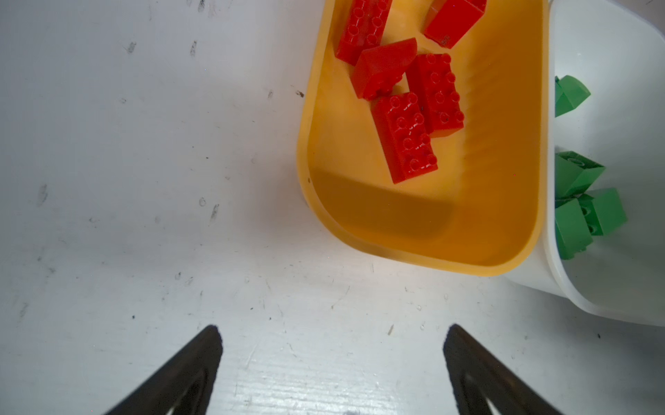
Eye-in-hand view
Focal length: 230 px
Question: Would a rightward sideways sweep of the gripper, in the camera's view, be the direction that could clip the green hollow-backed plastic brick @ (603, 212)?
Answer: yes

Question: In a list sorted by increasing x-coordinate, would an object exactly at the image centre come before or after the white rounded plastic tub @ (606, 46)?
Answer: before

